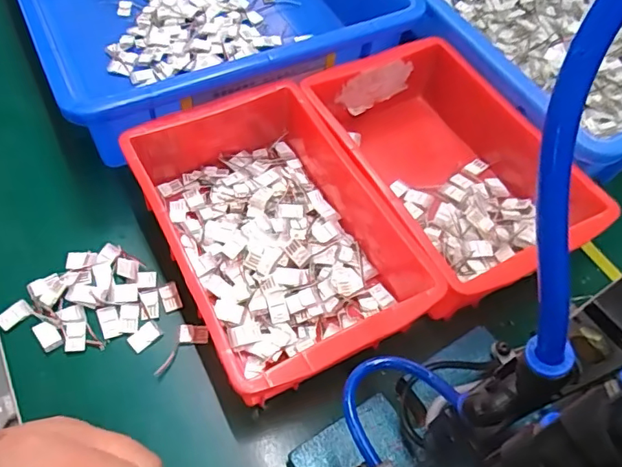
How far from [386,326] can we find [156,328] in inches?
5.68

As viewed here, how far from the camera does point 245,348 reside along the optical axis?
31.2 centimetres

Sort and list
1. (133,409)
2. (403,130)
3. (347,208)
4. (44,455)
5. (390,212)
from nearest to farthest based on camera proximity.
1. (44,455)
2. (133,409)
3. (390,212)
4. (347,208)
5. (403,130)

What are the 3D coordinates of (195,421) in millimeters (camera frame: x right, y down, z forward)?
(-67, 110, 298)

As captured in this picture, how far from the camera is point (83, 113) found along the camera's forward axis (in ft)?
1.02

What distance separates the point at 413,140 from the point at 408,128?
0.035 feet

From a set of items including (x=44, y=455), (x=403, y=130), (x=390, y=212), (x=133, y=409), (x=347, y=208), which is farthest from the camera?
(x=403, y=130)

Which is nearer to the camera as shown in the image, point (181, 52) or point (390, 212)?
point (390, 212)

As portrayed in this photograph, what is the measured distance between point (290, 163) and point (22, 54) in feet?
0.83

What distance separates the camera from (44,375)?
298 mm

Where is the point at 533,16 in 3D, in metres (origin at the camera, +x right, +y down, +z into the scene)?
(0.203, -0.198, 0.486)

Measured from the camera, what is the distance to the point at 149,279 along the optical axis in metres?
0.34

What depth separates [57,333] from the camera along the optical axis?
1.015ft

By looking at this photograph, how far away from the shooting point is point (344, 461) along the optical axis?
0.920 ft

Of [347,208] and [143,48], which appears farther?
[143,48]

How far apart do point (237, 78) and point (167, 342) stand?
0.18 m

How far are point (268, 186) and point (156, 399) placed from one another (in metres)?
0.16

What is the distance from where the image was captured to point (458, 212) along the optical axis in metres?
0.38

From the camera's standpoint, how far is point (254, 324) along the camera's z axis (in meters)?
0.32

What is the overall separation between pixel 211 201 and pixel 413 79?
20.1 cm

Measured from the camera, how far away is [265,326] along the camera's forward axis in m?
0.32

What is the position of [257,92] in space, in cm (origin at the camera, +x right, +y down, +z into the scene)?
(-3.8, -9.8, 35.9)

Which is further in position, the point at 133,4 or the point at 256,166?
the point at 133,4
